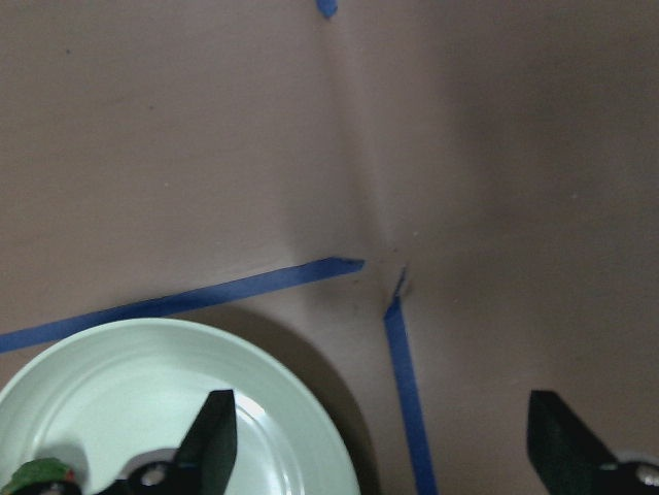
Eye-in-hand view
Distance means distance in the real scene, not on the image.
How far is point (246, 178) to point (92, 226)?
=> I get 0.086 metres.
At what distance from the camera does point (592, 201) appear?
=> It's roughly 0.229 metres from the lens.
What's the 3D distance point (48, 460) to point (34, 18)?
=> Estimated: 0.230 metres.
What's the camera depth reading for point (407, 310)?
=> Looks like 0.236 metres.
